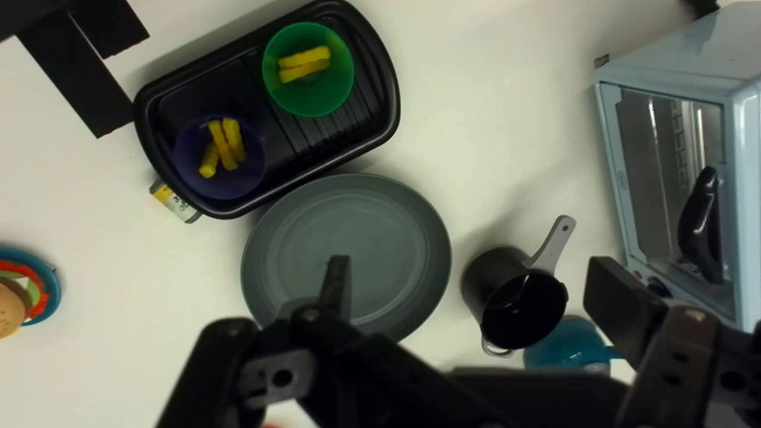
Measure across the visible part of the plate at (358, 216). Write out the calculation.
True size ≈ 24.4 cm
Edges: (246, 243), (450, 264)
Apparent size = √((450 − 246)² + (264 − 243)²) = 205 px
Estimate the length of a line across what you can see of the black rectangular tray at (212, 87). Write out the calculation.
True size ≈ 25.5 cm
Edges: (155, 169), (387, 53)
Apparent size = √((387 − 155)² + (169 − 53)²) = 259 px
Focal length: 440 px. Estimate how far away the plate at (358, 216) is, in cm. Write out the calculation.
Distance = focal length × true size ÷ apparent size = 440 × 24.4 ÷ 205 = 52.4 cm
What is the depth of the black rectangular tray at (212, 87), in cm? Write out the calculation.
Distance = focal length × true size ÷ apparent size = 440 × 25.5 ÷ 259 = 43.3 cm
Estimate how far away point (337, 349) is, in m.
0.096
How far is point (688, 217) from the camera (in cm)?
40.6
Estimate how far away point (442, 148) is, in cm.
51.4
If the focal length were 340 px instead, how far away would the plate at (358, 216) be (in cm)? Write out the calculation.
Distance = focal length × true size ÷ apparent size = 340 × 24.4 ÷ 205 = 40.5 cm
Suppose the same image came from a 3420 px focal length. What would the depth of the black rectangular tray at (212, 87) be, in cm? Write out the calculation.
Distance = focal length × true size ÷ apparent size = 3420 × 25.5 ÷ 259 = 336.7 cm
